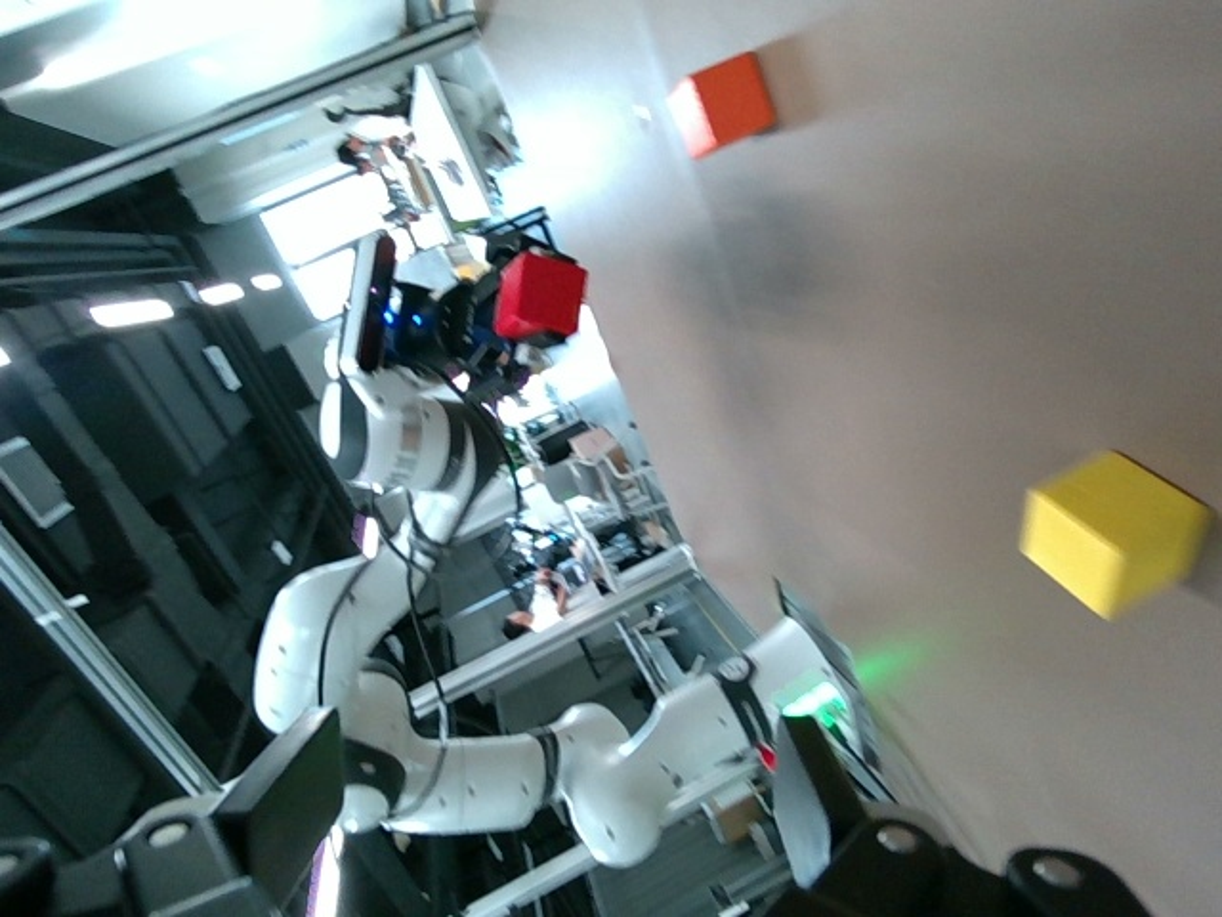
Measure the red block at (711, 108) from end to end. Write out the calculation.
True span: about 6.8 cm
Endpoints: (676, 123), (766, 86)
Span in pixels = sqrt((766 - 676)^2 + (123 - 86)^2) = 97 px
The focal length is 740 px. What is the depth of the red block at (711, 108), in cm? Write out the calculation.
Distance = focal length * true span / span in pixels = 740 * 6.8 / 97 = 51.9 cm
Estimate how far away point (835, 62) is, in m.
0.423
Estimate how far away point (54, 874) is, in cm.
10.4
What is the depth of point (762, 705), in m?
0.966
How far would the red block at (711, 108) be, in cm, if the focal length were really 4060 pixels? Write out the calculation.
Distance = focal length * true span / span in pixels = 4060 * 6.8 / 97 = 284.6 cm
